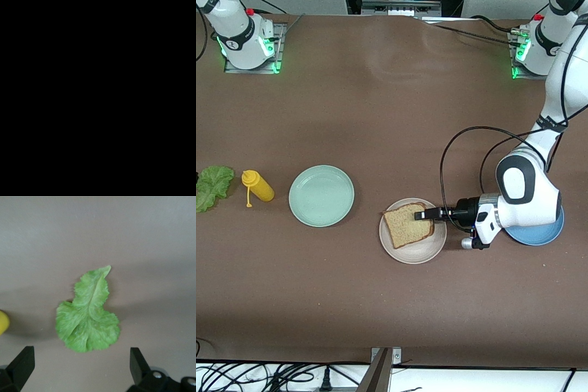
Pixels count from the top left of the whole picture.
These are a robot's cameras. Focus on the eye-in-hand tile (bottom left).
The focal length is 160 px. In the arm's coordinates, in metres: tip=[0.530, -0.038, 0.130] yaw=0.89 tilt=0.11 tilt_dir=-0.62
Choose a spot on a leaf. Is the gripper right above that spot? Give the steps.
Leaf: at (87, 318)
Where the gripper would land: (86, 310)
Error right in the picture ≈ 0.000 m
Error up in the picture ≈ -0.017 m
Picture right, in the arm's axes = (cos(yaw), sin(yaw)) = (cos(0.89), sin(0.89)) = (0.629, 0.777)
Picture up, in the arm's axes = (-sin(yaw), cos(yaw)) = (-0.777, 0.629)
Move = error right * picture right + error up * picture up = 0.000 * (0.629, 0.777) + (-0.017) * (-0.777, 0.629) = (0.013, -0.011) m
Target = tip + move = (0.530, -0.038) + (0.013, -0.011) = (0.543, -0.049) m
Distance to move = sqrt(0.013^2 + (-0.011)^2) = 0.017 m
Lined up (within 0.02 m)? 0.017 < 0.02, so yes
